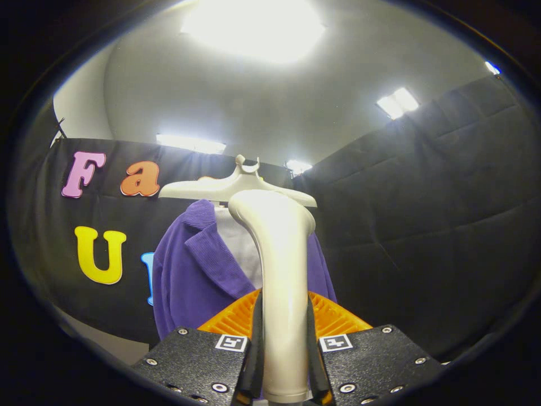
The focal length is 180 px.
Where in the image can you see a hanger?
[233, 186]

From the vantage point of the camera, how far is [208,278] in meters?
0.276

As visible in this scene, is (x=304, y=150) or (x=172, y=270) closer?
(x=172, y=270)

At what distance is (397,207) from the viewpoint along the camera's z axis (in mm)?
608

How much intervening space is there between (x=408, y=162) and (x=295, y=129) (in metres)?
2.044

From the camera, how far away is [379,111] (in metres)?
1.936

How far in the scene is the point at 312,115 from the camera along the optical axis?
83.41 inches

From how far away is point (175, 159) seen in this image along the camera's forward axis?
37.88 inches

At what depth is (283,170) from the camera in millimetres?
1409

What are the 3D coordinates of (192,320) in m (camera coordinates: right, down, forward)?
(-0.138, 0.223, 0.229)

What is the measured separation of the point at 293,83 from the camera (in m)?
1.584

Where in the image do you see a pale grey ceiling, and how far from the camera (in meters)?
[256, 107], 1.915 meters

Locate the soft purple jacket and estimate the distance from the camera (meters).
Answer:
(195, 270), 0.277 meters

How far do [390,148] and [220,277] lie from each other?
2.801 feet

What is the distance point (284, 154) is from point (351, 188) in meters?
2.247

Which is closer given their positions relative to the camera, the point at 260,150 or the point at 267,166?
the point at 267,166

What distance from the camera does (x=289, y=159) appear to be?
3087 millimetres

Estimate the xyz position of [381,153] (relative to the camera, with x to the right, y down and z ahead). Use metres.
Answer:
(0.509, -0.271, 0.722)

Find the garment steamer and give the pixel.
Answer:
(281, 270)

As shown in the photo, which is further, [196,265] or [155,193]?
[155,193]

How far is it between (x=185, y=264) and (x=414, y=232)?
0.713m
